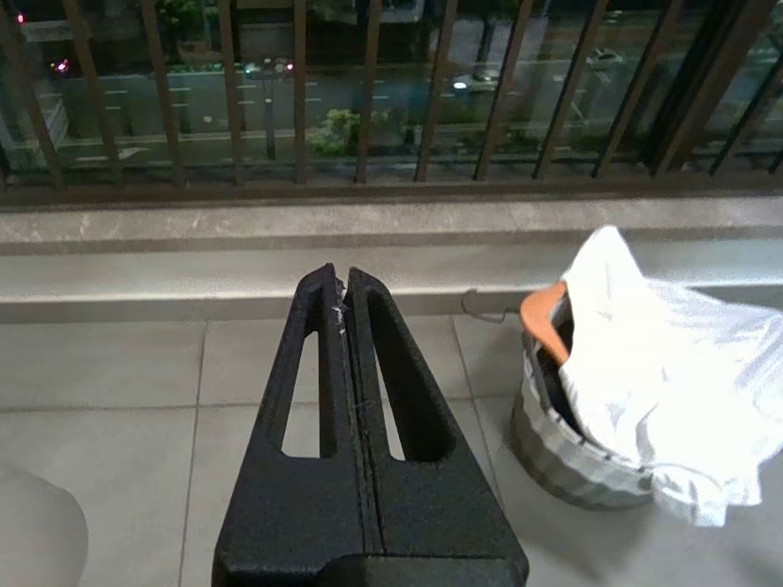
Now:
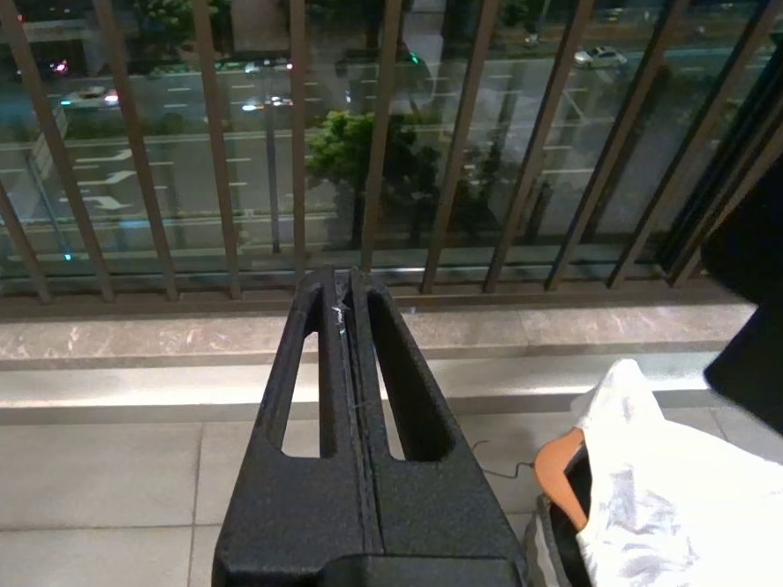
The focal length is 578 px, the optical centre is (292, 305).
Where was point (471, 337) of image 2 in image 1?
[463, 224]
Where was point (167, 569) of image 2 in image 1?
[172, 444]
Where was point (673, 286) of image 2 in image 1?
[655, 176]
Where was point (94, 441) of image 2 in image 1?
[103, 336]
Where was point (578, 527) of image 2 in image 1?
[560, 363]
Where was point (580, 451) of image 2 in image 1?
[564, 303]
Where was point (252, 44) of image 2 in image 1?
out of view
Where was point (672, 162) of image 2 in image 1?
[650, 43]
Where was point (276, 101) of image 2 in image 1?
out of view
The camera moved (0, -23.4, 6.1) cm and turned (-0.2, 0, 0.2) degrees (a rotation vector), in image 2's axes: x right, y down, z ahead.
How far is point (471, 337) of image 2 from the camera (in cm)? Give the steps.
Match in image 1: (463, 224)
Lens distortion: small
Without the rotation = (463, 224) rotated by (0.2, 0, -0.2) degrees = (463, 221)
Disparity in y = 221 - 337 = -116 px
Pixels from centre = 221 - 305 = -84 px
Depth = (focal length · move down - pixels from centre · move ahead) / disparity = (578 · (-23.4) - (-84) · 6.1) / (-116) = (-13525.2 - (-512.4)) / (-116) = -13012.8 / (-116) = 112.2 cm
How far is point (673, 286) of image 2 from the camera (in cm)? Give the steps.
Match in image 1: (655, 176)
Lens distortion: small
Without the rotation = (655, 176) rotated by (0.2, 0, -0.2) degrees = (655, 173)
Disparity in y = 173 - 286 = -113 px
Pixels from centre = 173 - 305 = -132 px
Depth = (focal length · move down - pixels from centre · move ahead) / disparity = (578 · (-23.4) - (-132) · 6.1) / (-113) = (-13525.2 - (-805.2)) / (-113) = -12720 / (-113) = 112.6 cm
